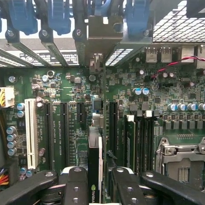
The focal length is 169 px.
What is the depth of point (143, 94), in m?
0.21
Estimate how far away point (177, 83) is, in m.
0.21
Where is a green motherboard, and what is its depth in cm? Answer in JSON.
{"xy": [59, 85], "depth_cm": 21.1}
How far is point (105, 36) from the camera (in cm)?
9.7
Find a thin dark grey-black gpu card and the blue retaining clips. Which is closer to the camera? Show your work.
Thin dark grey-black gpu card: pixel (95, 162), depth: about 13.7 cm
Blue retaining clips: pixel (59, 17), depth: about 8.8 cm
Depths: 8.8 < 13.7
Answer: blue retaining clips
